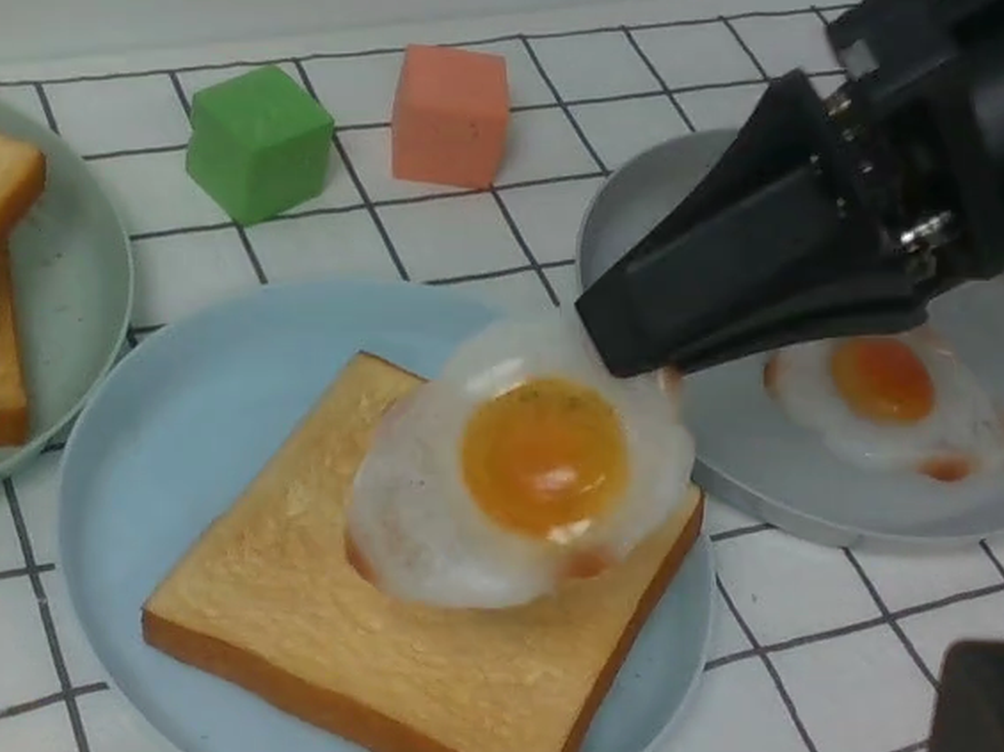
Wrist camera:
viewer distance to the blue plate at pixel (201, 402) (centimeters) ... 49
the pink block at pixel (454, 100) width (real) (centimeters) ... 4
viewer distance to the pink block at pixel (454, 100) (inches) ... 22
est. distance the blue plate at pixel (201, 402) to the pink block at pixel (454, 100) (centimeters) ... 15
